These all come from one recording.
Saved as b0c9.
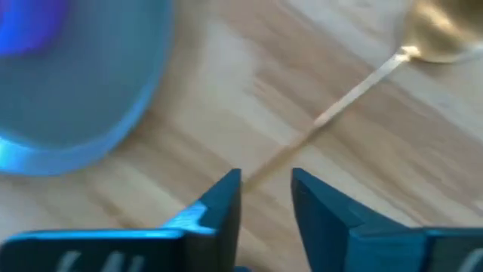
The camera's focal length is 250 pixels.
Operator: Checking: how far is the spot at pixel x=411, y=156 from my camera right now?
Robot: 16.3 centimeters
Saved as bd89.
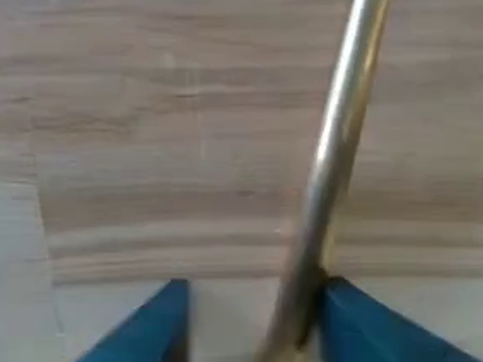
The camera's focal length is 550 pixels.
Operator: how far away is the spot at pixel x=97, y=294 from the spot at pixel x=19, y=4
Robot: 4.9 centimeters
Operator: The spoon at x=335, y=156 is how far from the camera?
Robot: 9.6 centimeters
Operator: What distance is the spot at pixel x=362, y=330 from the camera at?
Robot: 8.3 centimeters
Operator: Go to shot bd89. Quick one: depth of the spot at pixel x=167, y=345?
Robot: 7.5 centimeters
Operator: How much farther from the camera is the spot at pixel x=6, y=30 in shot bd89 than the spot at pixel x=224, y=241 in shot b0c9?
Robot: 2.1 centimeters
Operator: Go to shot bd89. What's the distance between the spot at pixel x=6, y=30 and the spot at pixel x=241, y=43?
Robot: 3.7 centimeters
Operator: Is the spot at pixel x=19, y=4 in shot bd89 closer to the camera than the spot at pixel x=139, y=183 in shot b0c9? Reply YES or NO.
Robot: YES
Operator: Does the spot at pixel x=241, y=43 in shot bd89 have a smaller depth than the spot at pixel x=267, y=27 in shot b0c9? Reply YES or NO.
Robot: YES
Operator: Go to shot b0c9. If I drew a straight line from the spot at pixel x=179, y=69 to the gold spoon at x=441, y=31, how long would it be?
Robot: 16.9 centimeters
